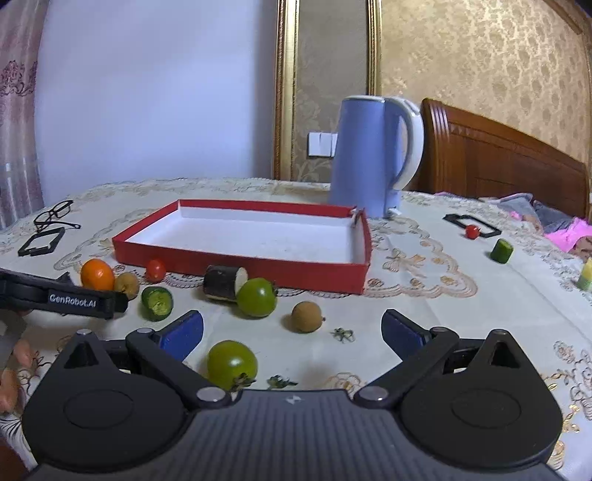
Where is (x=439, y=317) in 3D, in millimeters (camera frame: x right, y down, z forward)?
(144, 69, 238)

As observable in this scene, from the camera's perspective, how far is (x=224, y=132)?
3.368ft

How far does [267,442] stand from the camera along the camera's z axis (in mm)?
42

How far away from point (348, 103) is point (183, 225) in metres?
0.375

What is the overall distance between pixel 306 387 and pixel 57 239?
19.40 inches

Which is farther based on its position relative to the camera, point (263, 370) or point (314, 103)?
point (314, 103)

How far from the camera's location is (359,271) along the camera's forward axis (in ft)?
0.873

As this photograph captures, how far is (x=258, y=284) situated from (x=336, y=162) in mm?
372

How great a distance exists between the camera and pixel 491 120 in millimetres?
1017

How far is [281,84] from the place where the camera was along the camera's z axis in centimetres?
88.5

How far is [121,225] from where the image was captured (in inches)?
17.28

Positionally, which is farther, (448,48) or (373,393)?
(448,48)

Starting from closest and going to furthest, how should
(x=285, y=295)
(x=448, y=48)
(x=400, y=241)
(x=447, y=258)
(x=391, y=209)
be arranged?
(x=285, y=295)
(x=447, y=258)
(x=400, y=241)
(x=391, y=209)
(x=448, y=48)

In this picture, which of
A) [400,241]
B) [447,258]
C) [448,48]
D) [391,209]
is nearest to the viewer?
[447,258]

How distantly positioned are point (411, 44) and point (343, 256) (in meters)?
1.154

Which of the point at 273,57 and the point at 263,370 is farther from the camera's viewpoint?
the point at 273,57

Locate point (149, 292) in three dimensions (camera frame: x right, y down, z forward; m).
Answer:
(-0.126, 0.041, 0.220)

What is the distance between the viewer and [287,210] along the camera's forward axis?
17.68 inches

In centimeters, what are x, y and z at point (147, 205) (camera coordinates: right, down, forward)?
(-32.5, -9.2, 55.5)

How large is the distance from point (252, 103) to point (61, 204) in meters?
0.791

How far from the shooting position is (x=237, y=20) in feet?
2.749

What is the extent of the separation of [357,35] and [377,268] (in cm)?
101.4

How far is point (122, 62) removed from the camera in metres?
0.830
